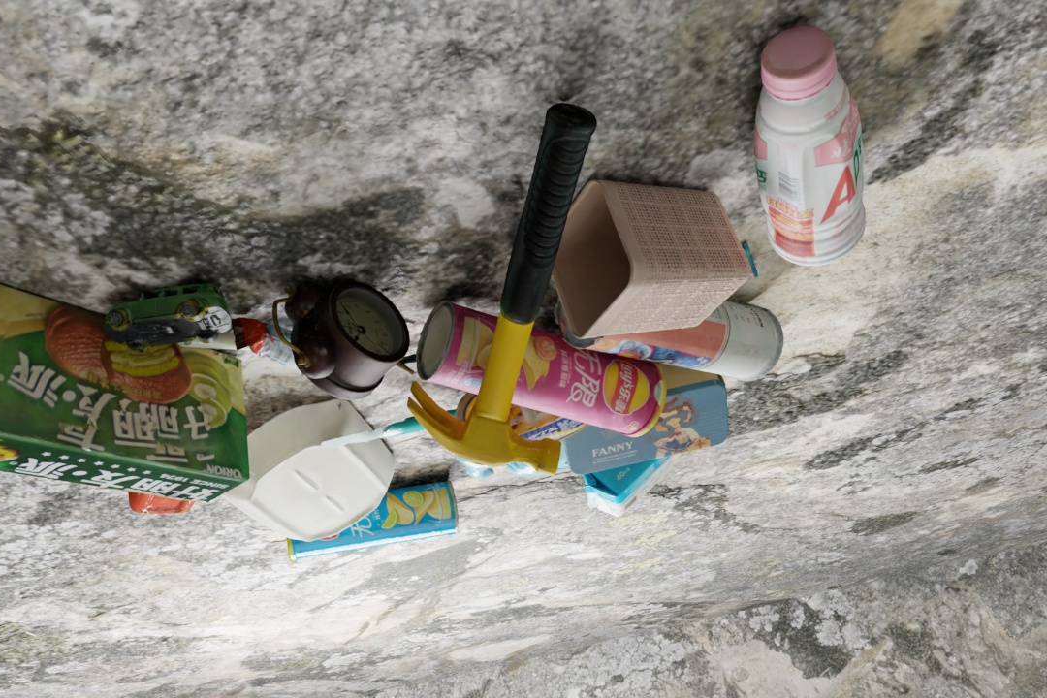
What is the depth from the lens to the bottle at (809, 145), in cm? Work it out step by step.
Opposite edges: (804, 26), (813, 264)
True size across the line of sight ≈ 15.8 cm
Size in the image = √((813 − 804)² + (264 − 26)²) = 238 px
Focal length ≈ 890 px
Depth = focal length × true size ÷ size in the image = 890 × 15.8 ÷ 238 = 59.1 cm
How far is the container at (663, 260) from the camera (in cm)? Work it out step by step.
Opposite edges: (552, 268), (751, 268)
True size across the line of sight ≈ 14.6 cm
Size in the image = 751 − 552 = 199 px
Depth = focal length × true size ÷ size in the image = 890 × 14.6 ÷ 199 = 65.3 cm
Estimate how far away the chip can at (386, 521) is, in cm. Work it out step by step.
Opposite edges: (286, 540), (457, 510)
True size across the line of sight ≈ 21.5 cm
Size in the image = √((457 − 286)² + (540 − 510)²) = 174 px
Depth = focal length × true size ÷ size in the image = 890 × 21.5 ÷ 174 = 110.0 cm
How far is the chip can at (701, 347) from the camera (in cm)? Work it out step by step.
Opposite edges: (558, 305), (781, 352)
True size across the line of sight ≈ 19.8 cm
Size in the image = √((781 − 558)² + (352 − 305)²) = 228 px
Depth = focal length × true size ÷ size in the image = 890 × 19.8 ÷ 228 = 77.3 cm
